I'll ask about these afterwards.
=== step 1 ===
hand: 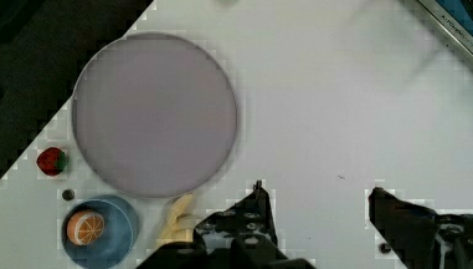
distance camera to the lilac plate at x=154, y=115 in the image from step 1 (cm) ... 53.8
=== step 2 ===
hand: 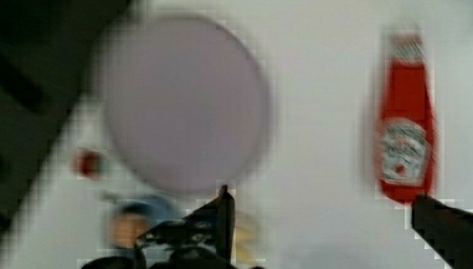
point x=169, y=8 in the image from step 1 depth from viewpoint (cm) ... 54.1
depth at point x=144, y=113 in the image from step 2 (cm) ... 47.0
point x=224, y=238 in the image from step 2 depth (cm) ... 11.7
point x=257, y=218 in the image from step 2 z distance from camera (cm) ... 49.3
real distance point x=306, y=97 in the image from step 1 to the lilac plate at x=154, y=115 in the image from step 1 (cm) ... 21.7
